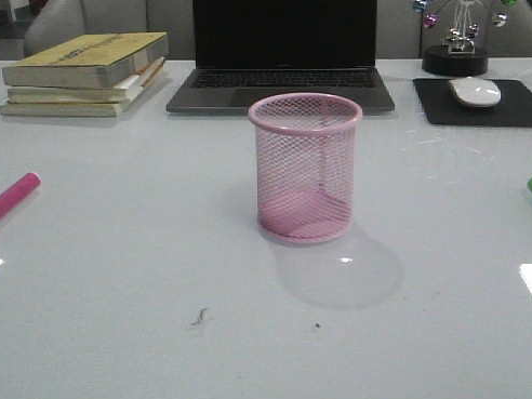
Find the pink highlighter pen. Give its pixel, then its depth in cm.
(31, 181), 50.0 cm
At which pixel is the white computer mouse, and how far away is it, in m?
(469, 92), 0.705 m
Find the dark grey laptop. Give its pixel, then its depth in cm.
(273, 15), 86.8 cm
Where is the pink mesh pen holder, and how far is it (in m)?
(306, 142), 0.385 m
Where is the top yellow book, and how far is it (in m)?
(107, 61), 0.719 m
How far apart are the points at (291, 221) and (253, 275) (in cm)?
5.2
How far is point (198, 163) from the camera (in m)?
0.57
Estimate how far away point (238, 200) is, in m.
0.50
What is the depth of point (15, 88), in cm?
69.4
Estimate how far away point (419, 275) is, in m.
0.39
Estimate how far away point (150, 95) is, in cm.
79.7
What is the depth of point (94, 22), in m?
1.20
